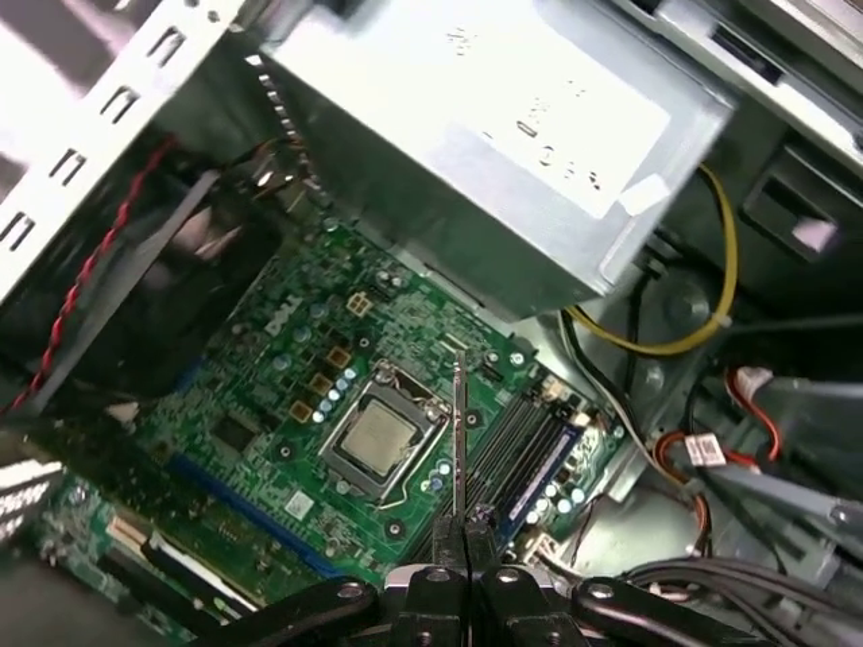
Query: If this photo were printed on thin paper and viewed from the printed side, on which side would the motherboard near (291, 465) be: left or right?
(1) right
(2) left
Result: 2
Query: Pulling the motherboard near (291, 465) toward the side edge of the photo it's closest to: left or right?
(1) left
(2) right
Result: 1
